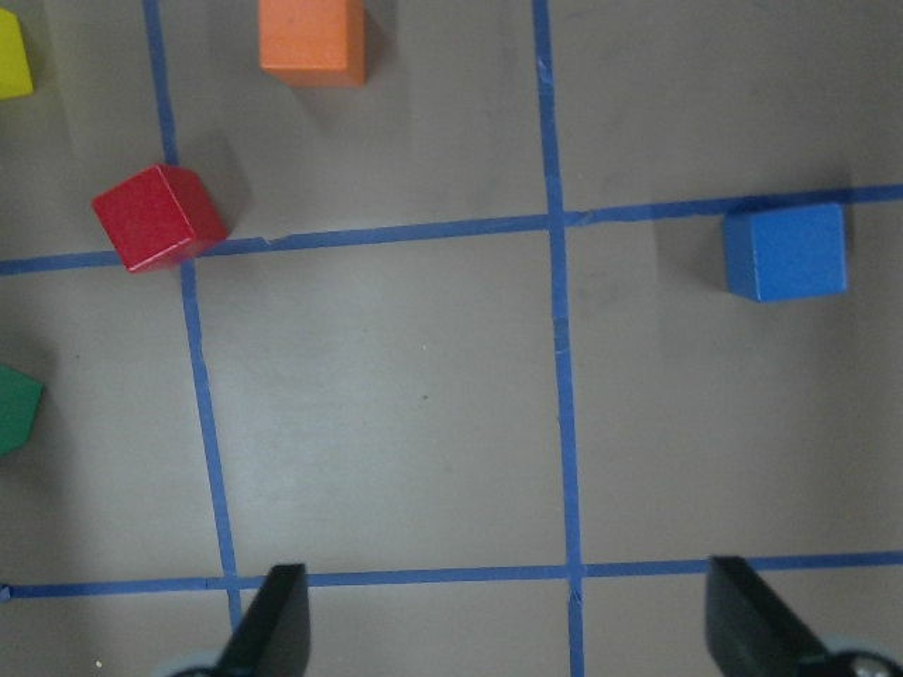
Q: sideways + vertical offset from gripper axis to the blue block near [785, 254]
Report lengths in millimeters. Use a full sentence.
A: Aiming the tool tip at the blue block near [785, 254] without moving forward requires 171 millimeters right and 81 millimeters up.
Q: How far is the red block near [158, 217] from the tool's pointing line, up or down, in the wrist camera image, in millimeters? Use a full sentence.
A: Viewed through the wrist-mounted camera, the red block near [158, 217] is displaced vertically from the gripper's boresight by 103 millimeters up.
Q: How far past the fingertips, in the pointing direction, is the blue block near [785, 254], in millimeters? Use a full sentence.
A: Moving straight along its axis, the tool tip reaches the level of the blue block near [785, 254] after 215 millimeters.
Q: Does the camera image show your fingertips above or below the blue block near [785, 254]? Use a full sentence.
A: The fingertips appear below the blue block near [785, 254] in the camera image.
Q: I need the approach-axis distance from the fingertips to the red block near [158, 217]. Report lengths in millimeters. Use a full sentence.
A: Projected onto the approach axis, the distance from the fingertips to the red block near [158, 217] comes to 236 millimeters.
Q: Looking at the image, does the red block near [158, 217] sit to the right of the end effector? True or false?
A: false
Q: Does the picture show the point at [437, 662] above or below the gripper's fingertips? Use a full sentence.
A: The point at [437, 662] appears below the gripper's fingertips in the picture.
